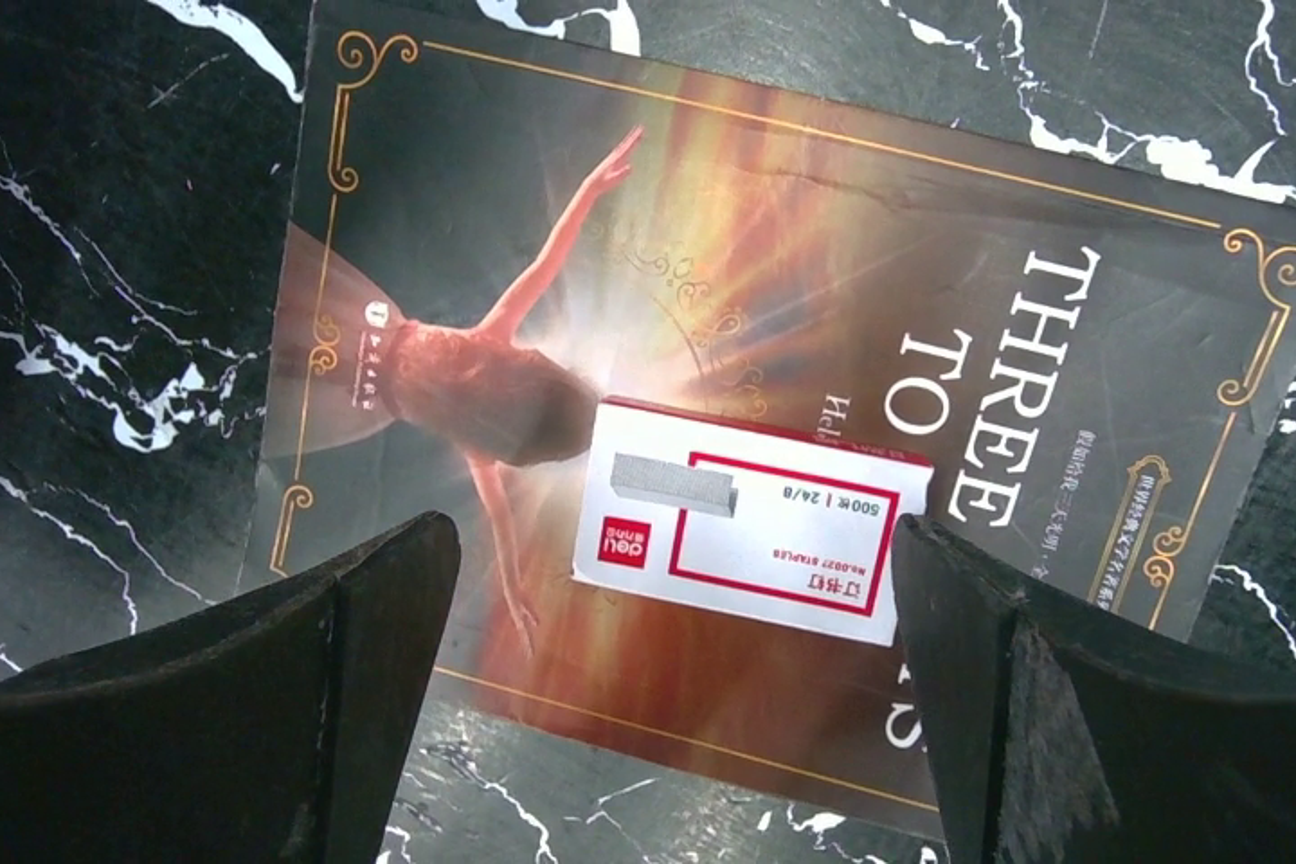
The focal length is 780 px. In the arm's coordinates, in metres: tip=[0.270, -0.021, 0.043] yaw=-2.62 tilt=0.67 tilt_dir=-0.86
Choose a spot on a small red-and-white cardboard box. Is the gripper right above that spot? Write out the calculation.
Small red-and-white cardboard box: at (738, 512)
Where the gripper would land: (683, 507)
Error right in the image: about 0.012 m
Error up in the image: about 0.000 m
Image right, in the arm's axes = (cos(yaw), sin(yaw)) = (cos(-2.62), sin(-2.62)) = (-0.867, -0.498)
Image up, in the arm's axes = (-sin(yaw), cos(yaw)) = (0.498, -0.867)
Move = error right * image right + error up * image up = 0.012 * (-0.867, -0.498) + 0.000 * (0.498, -0.867) = (-0.010, -0.006) m
New position = tip + move = (0.270, -0.021) + (-0.010, -0.006) = (0.260, -0.027) m
Length of the move = sqrt((-0.010)^2 + (-0.006)^2) = 0.012 m
Lined up (within 0.02 m)? 0.012 < 0.02, so yes
